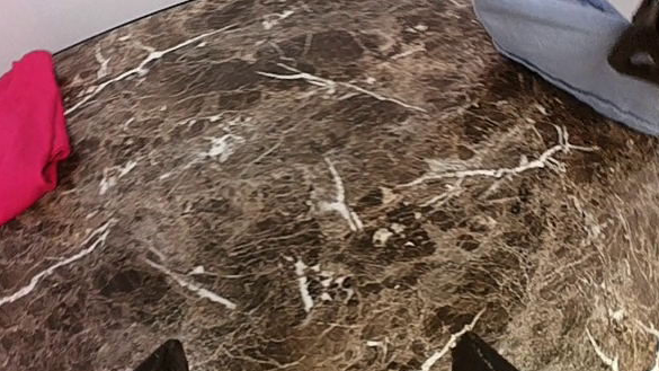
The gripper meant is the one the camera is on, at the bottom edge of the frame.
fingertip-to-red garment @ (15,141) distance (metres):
0.385
